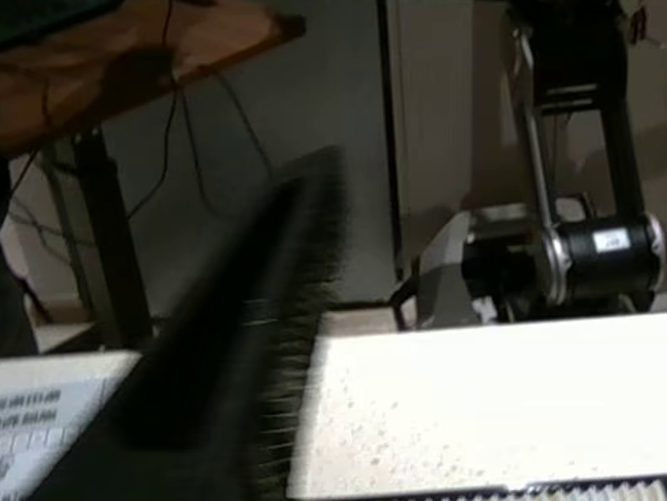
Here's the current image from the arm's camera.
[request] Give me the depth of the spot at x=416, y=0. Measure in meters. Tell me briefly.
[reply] The spot at x=416, y=0 lies at roughly 1.62 m from the camera.
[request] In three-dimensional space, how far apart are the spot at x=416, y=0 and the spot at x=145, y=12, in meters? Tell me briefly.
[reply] A string stretched from the spot at x=416, y=0 to the spot at x=145, y=12 would measure 0.58 m.
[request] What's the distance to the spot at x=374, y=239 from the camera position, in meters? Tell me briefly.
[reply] Along the camera's viewing axis, the spot at x=374, y=239 is 1.89 m out.
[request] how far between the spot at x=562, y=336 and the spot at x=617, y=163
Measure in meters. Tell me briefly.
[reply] The distance from the spot at x=562, y=336 to the spot at x=617, y=163 is 0.84 m.
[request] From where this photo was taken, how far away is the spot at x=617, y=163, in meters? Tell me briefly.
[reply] In this image, the depth of the spot at x=617, y=163 is roughly 1.32 m.
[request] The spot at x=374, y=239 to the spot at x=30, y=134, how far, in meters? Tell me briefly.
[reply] The distance separating the spot at x=374, y=239 and the spot at x=30, y=134 is roughly 0.99 m.
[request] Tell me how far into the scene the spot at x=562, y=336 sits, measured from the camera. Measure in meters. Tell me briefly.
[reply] Seen from the camera, the spot at x=562, y=336 lies at a depth of 0.55 m.
